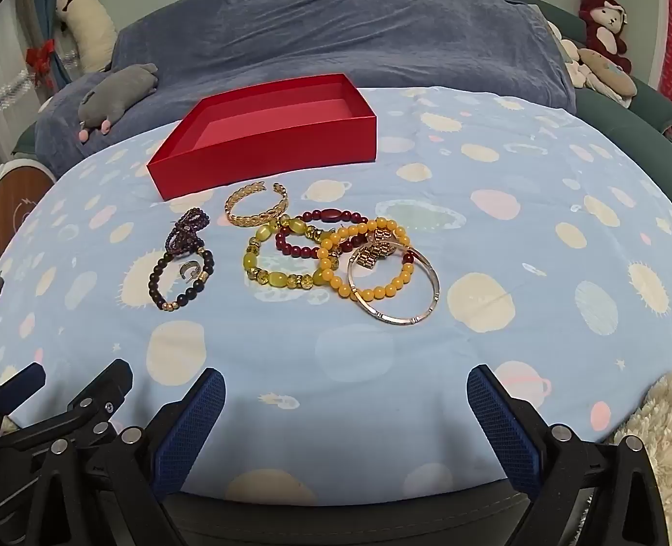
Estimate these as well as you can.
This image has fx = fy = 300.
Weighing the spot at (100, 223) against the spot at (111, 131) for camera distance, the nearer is the spot at (100, 223).
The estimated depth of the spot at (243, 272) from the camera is 21.2 centimetres.
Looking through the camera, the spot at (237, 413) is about 14.4 centimetres away.
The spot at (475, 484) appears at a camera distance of 10.8 centimetres.
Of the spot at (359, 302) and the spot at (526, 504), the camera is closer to the spot at (526, 504).
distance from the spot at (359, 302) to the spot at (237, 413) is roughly 9.7 centimetres
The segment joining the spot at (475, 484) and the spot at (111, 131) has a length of 134.8 centimetres.
